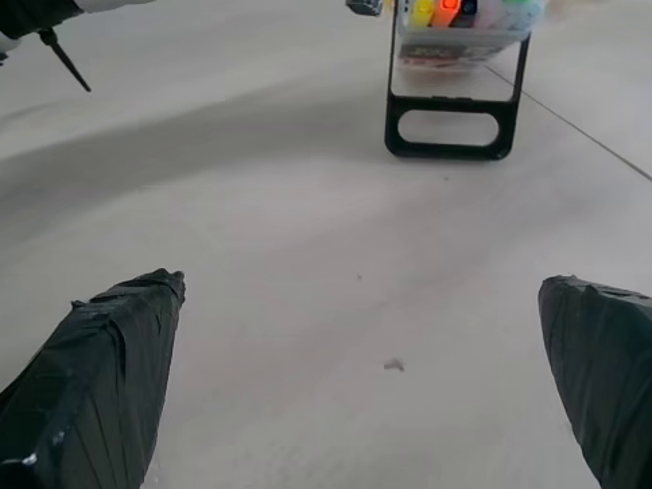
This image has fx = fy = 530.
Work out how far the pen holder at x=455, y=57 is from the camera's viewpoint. 0.346 meters
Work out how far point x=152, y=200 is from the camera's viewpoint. 0.310 meters
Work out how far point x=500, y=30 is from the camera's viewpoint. 0.295 meters
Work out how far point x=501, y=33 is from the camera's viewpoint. 0.297 meters
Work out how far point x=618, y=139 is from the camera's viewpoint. 0.352 meters
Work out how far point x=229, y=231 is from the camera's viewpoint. 0.293 meters
